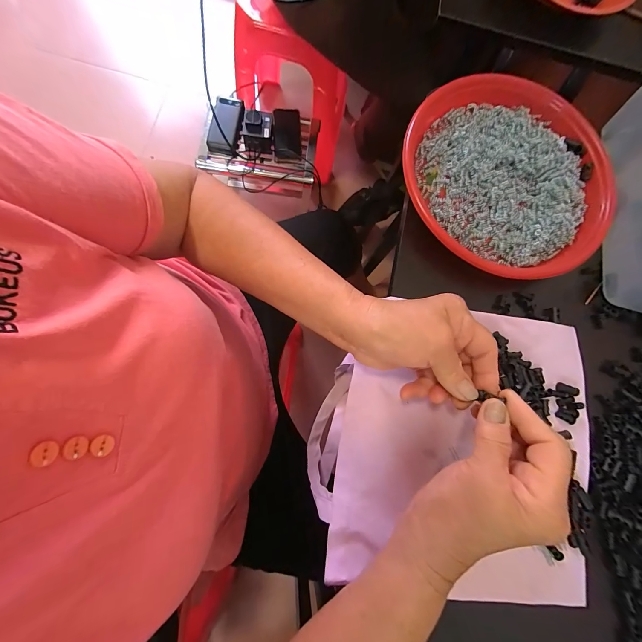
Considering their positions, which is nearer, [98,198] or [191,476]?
[98,198]

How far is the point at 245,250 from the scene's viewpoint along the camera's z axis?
27.0 centimetres

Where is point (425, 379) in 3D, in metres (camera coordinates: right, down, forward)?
(0.094, 0.052, 0.266)

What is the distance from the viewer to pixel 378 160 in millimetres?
1110

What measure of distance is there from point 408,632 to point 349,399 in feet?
0.536

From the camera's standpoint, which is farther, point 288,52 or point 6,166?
point 288,52

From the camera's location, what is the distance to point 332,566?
25.4 centimetres

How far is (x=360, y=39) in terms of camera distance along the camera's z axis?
70.1 cm

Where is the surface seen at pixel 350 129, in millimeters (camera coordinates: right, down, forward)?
(106, -698, 1075)

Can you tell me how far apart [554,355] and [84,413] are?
39.8 cm

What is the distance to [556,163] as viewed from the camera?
0.337 m

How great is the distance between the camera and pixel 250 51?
30.48 inches

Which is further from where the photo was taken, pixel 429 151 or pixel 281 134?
pixel 281 134

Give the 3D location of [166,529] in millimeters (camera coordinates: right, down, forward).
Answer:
(-102, 138, 195)

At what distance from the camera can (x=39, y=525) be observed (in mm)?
147

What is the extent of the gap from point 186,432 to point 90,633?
4.21 inches

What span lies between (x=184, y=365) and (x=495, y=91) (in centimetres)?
44.9

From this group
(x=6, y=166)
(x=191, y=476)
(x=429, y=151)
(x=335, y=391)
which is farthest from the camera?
(x=335, y=391)

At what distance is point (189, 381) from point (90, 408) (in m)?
0.060

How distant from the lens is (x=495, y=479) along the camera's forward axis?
7.40 inches

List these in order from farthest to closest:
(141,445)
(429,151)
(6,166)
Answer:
(429,151) → (141,445) → (6,166)

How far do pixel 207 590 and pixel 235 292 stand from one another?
2.362 feet

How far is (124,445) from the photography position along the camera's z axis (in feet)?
0.598
